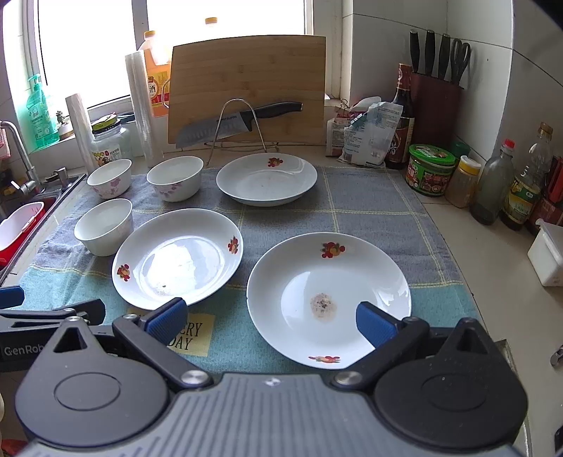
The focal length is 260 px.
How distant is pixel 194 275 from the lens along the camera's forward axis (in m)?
0.327

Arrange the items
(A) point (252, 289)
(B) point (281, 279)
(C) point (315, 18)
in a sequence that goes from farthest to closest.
(C) point (315, 18) → (B) point (281, 279) → (A) point (252, 289)

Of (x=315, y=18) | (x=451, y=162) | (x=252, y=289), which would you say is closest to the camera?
(x=252, y=289)

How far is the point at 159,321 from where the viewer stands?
0.104 m

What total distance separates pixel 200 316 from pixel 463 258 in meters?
0.392

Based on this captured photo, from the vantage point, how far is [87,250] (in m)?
0.368

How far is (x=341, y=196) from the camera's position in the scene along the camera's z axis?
18.09 inches

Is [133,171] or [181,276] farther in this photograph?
[133,171]

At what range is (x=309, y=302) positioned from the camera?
290 mm

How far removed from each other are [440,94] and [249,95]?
0.425 meters

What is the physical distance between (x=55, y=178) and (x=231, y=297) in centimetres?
75.8

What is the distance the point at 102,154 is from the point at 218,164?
0.313 metres

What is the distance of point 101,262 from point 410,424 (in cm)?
43.4

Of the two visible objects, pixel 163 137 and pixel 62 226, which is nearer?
pixel 62 226

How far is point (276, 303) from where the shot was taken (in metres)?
0.289

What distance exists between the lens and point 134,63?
1.398ft

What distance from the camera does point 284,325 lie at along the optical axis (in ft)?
0.877

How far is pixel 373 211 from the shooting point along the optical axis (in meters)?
0.424

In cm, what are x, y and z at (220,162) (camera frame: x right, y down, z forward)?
(-12.1, -17.7, 57.7)

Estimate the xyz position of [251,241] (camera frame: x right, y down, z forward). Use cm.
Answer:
(-3.2, 0.3, 37.9)

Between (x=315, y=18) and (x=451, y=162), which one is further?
(x=315, y=18)

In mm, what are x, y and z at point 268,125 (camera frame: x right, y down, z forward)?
(-10, -243, 520)

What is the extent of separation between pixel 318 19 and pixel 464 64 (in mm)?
382
